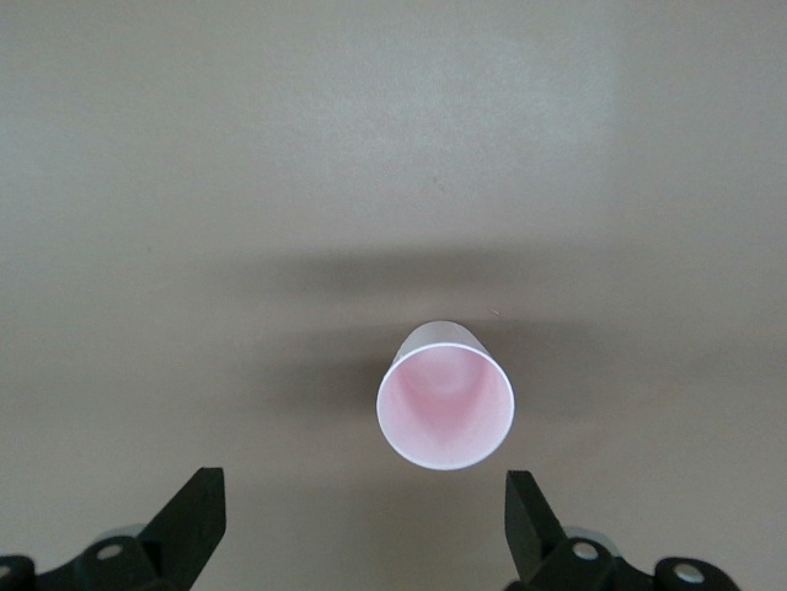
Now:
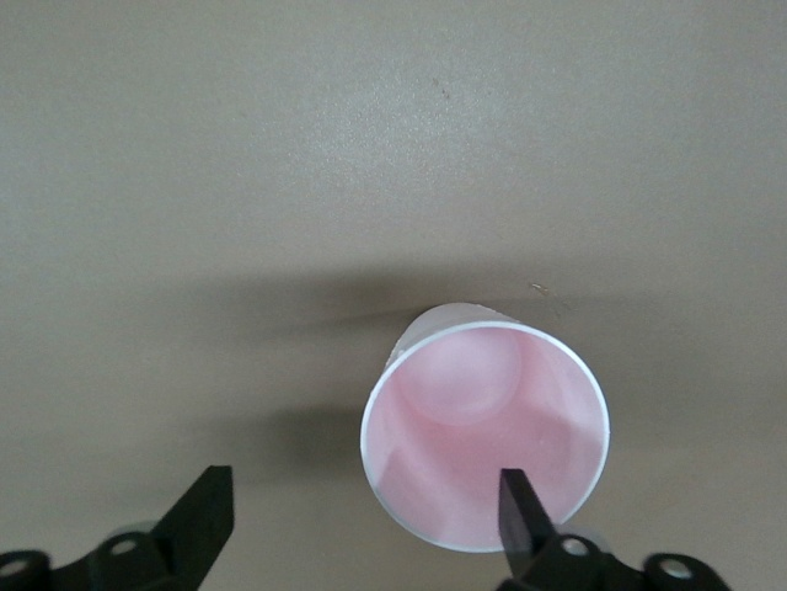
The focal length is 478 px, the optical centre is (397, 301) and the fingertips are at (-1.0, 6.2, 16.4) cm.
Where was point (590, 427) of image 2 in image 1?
[507, 414]
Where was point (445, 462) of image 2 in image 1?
[424, 417]
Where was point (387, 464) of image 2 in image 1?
[391, 419]
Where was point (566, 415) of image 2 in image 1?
[498, 405]
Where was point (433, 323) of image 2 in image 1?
[425, 337]
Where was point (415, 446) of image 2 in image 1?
[409, 409]
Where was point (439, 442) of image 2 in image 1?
[424, 407]
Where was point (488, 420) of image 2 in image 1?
[456, 397]
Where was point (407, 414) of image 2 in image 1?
[405, 390]
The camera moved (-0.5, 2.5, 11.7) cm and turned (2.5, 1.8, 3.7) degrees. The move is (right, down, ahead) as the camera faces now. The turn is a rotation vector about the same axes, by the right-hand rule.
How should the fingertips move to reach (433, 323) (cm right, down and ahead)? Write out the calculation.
In image 1: (425, 337)
Lens distortion: small
Without the rotation = (425, 337) rotated by (-2.5, -1.8, -3.7) degrees = (413, 357)
Parallax in y = 357 - 323 = 34 px
Pixels from centre = 357 - 301 = 56 px
Depth = (focal length × move down - pixels from centre × move ahead) / parallax = (478 × 2.5 - 56 × 11.7) / 34 = (1195 - 655.2) / 34 = 539.8 / 34 = 15.9 cm
Right of the camera = (x - centre x) × depth / focal length = (433 - 397) × 15.9 / 478 = 1.2 cm
Down from the camera = (y - centre y) × depth / focal length = (323 - 301) × 15.9 / 478 = 0.7 cm
From the fingertips = (right, down, depth) - fingertips = (1.2, 0.7, 15.9) - (-1.0, 6.2, 16.4) = (2.2, -5.5, -0.5) cm
Between the fingers? no
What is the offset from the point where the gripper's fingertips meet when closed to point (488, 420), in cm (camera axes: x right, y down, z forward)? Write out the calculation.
In image 1: (456, 397)
Lens distortion: small
Without the rotation = (456, 397) rotated by (-2.5, -1.8, -3.7) degrees = (448, 415)
Parallax in x = 448 - 488 = -40 px
Pixels from centre = 448 - 397 = 51 px
Depth = (focal length × move right - pixels from centre × move ahead) / parallax = (478 × (-0.5) - 51 × 11.7) / (-40) = (-239 - 596.7) / (-40) = -835.7 / (-40) = 20.9 cm
Right of the camera = (x - centre x) × depth / focal length = (488 - 397) × 20.9 / 478 = 4.0 cm
Down from the camera = (y - centre y) × depth / focal length = (420 - 301) × 20.9 / 478 = 5.2 cm
From the fingertips = (right, down, depth) - fingertips = (4.0, 5.2, 20.9) - (-1.0, 6.2, 16.4) = (5.0, -1.0, 4.5) cm
Between the fingers? no
